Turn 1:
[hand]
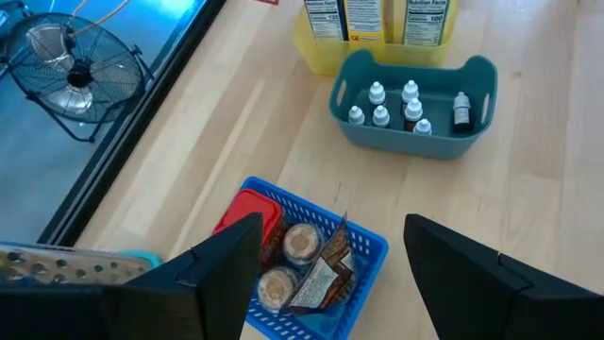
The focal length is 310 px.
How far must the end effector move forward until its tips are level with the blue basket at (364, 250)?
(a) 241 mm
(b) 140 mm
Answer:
b
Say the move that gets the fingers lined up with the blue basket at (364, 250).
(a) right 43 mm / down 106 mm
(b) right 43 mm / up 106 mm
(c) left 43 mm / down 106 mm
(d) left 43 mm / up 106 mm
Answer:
a
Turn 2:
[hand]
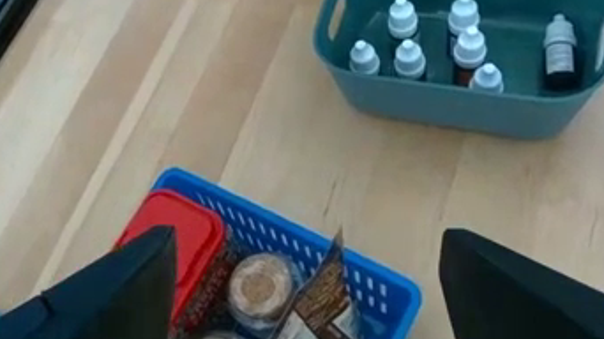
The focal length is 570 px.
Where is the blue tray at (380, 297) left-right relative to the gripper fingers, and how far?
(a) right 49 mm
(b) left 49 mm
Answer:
a
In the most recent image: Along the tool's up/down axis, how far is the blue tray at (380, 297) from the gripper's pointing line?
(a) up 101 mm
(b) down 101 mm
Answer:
b
